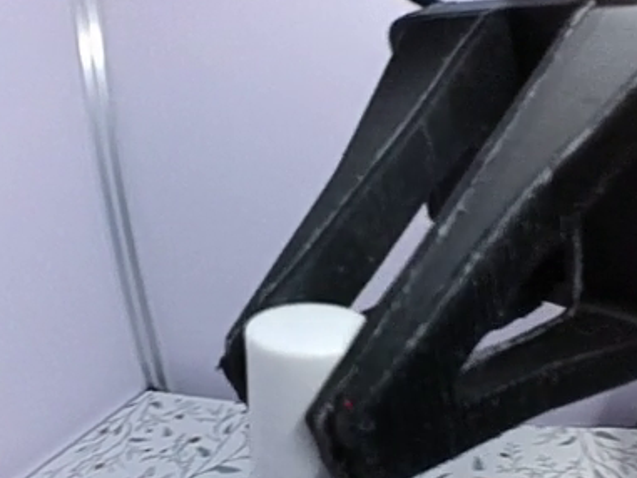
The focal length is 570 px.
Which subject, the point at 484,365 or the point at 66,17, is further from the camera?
the point at 66,17

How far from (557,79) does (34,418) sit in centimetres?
76.7

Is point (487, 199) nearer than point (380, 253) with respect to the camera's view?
Yes

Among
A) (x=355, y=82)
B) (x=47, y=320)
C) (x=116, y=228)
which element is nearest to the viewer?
(x=355, y=82)

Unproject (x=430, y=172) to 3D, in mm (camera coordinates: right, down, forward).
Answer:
(18, -11, 92)

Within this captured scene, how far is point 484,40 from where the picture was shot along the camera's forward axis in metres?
0.096

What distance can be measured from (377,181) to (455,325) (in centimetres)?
2.9

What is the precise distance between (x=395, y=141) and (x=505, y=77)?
3.3cm

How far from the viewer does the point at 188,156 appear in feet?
2.535

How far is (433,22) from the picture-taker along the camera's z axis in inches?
4.15

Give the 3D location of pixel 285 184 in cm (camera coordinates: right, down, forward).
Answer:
(-4.2, -6.9, 72.6)

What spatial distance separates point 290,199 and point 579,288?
64.1cm

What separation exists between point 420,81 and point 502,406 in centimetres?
5.4

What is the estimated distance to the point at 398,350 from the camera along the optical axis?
0.196ft

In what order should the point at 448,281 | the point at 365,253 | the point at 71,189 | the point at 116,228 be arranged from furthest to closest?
the point at 116,228 → the point at 71,189 → the point at 365,253 → the point at 448,281

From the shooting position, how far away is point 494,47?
3.87 inches

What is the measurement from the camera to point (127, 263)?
843mm

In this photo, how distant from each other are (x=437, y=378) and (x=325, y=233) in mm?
28

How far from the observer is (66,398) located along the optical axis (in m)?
0.724

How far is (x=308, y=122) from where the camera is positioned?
0.694m

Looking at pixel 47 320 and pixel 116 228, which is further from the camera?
pixel 116 228

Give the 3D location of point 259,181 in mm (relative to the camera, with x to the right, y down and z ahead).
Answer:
(-76, -75, 738)

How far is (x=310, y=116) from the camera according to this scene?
690mm
